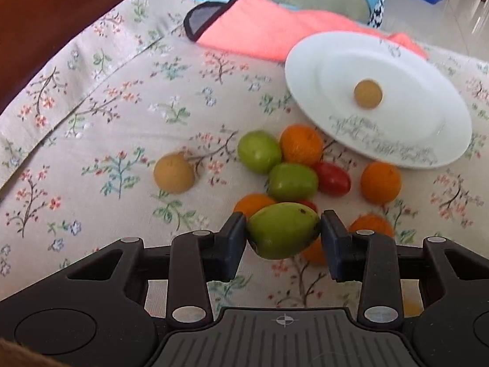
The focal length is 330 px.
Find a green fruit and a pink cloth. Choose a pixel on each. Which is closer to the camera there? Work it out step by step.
Green fruit: pixel (281, 230), depth ≈ 13.0 cm
Pink cloth: pixel (255, 27), depth ≈ 35.2 cm
Depths: 13.0 < 35.2
Closer to the camera: green fruit
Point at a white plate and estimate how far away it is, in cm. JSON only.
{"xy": [421, 122], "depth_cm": 31.4}
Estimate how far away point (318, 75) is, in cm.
32.7
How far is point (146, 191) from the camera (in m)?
0.218
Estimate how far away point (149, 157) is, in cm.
23.7
